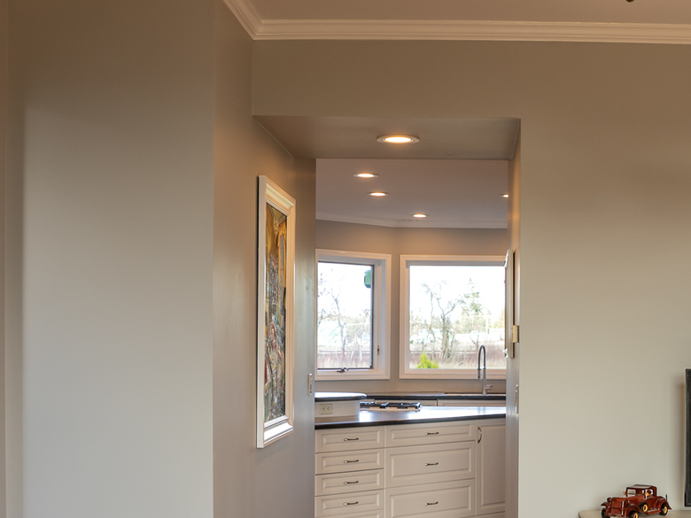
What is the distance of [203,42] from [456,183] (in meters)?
3.89

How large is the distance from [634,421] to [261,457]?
4.99ft

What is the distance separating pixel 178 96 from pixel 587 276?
5.20 ft

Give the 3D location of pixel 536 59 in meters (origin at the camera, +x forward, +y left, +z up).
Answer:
(3.56, -0.73, 0.75)

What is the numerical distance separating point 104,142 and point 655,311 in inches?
80.5

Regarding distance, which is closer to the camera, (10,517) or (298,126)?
(10,517)

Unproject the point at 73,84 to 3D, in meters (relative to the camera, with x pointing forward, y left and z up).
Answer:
(3.33, 0.88, 0.56)

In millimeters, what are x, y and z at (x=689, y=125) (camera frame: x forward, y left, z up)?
(3478, -1318, 514)

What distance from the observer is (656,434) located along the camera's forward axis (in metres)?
3.38

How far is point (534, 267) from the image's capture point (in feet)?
11.5

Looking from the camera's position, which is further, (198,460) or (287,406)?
(287,406)

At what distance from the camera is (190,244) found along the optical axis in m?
3.20

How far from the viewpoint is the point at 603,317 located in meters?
3.45

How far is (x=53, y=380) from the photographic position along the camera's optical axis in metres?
3.25

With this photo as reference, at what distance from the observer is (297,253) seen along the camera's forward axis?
4637mm

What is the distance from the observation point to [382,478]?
20.9ft

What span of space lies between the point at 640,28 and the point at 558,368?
131 cm

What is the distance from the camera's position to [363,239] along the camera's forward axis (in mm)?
9048

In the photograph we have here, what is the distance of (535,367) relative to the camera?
3456mm

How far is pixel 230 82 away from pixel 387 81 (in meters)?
0.60
